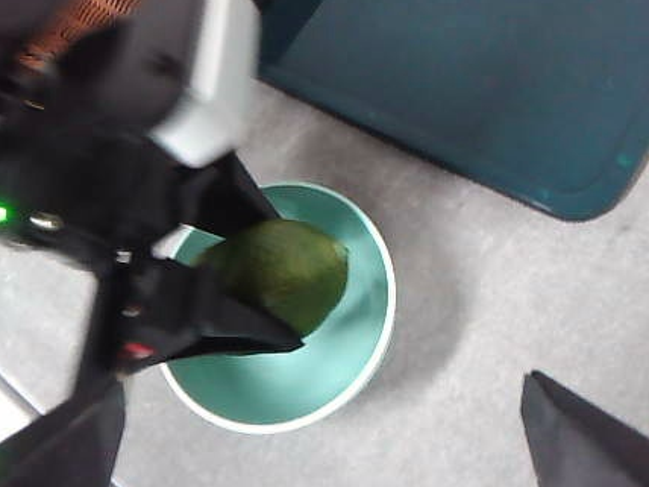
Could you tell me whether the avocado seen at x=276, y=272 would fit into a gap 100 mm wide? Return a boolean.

true

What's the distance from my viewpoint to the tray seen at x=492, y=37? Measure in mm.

About 394 mm.

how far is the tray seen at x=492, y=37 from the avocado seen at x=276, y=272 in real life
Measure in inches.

My estimate is 8.5 in.

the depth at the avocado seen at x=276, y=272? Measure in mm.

262 mm.

